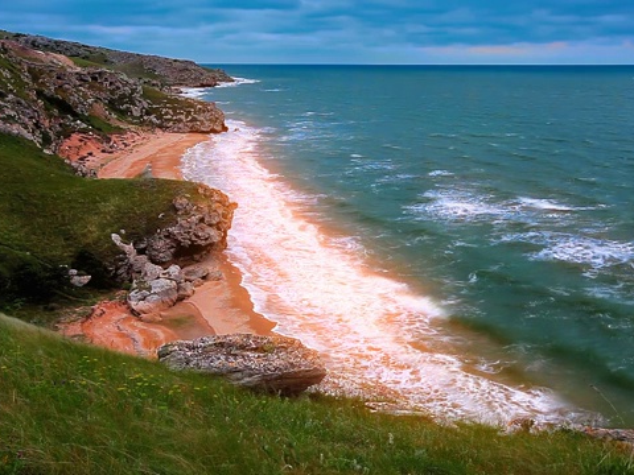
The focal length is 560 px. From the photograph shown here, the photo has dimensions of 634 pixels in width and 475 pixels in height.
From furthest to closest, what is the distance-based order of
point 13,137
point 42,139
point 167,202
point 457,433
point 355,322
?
point 42,139
point 13,137
point 167,202
point 355,322
point 457,433

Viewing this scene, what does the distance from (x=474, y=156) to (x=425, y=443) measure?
2519 inches

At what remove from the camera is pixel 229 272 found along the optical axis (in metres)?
34.3

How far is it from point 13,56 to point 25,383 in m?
69.8

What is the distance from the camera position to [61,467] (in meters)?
6.26

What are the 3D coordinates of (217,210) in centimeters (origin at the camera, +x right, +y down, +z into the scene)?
(-683, -185, 3777)

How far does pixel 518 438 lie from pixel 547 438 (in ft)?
3.26

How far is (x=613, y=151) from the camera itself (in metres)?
70.2

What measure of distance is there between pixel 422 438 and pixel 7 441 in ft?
24.3

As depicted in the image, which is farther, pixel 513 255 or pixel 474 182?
pixel 474 182

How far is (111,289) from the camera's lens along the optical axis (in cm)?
2990

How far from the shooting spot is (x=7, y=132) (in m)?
42.5

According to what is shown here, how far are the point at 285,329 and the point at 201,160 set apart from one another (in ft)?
154

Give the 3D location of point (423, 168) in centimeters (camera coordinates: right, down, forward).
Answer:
(1241, -812, 6542)

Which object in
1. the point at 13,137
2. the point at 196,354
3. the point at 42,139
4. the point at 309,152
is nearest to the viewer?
the point at 196,354

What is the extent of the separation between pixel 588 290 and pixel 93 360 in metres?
26.7

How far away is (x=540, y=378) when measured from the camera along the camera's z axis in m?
23.2

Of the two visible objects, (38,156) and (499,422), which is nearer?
(499,422)

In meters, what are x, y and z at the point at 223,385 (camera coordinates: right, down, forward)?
(-2.49, 3.96, 14.74)

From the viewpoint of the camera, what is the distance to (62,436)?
286 inches

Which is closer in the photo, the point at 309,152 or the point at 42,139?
the point at 42,139

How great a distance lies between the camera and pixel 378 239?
40440mm

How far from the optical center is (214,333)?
26.5m
